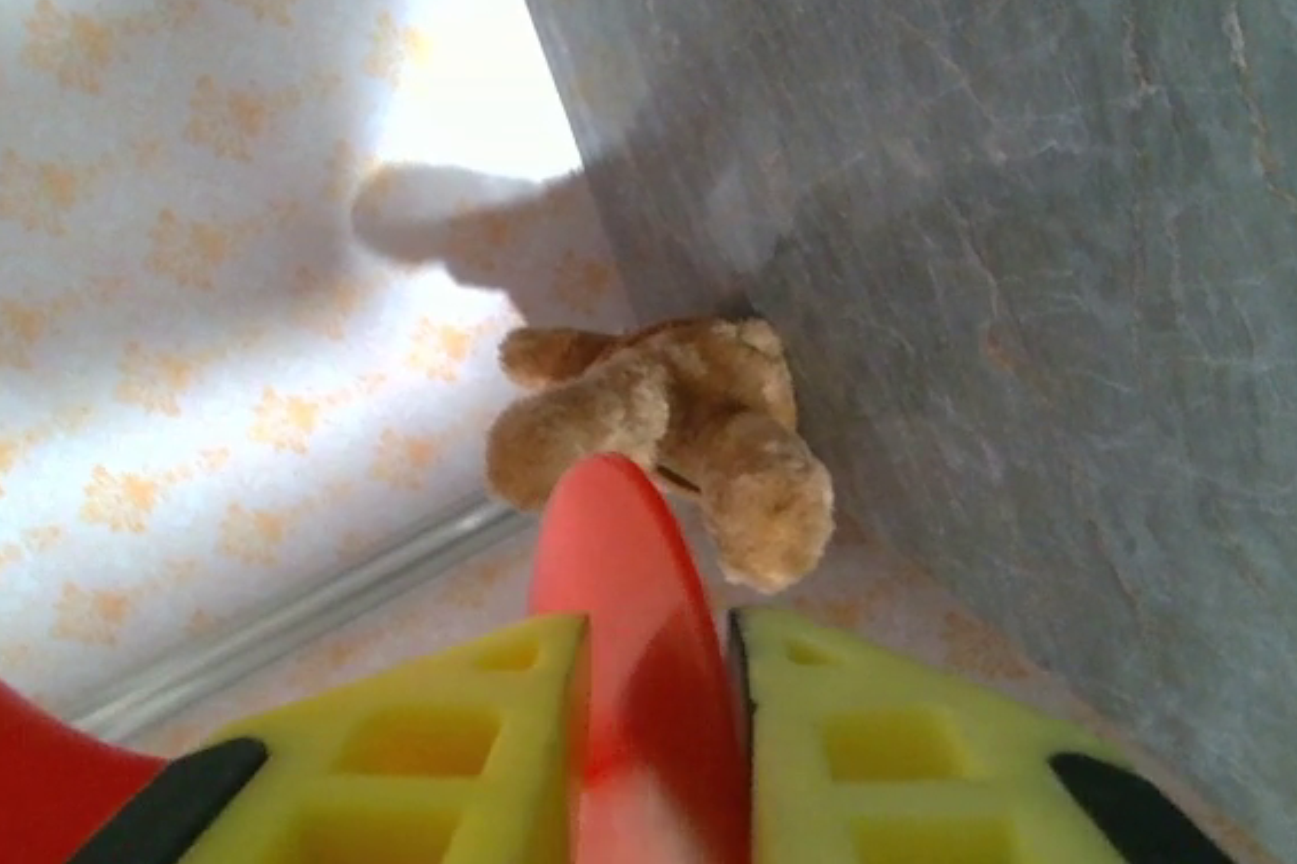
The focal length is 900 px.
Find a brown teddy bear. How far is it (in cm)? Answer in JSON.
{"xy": [686, 397], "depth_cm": 47.7}
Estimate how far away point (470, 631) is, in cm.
65.6
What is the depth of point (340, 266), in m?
0.66
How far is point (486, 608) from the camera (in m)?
0.67
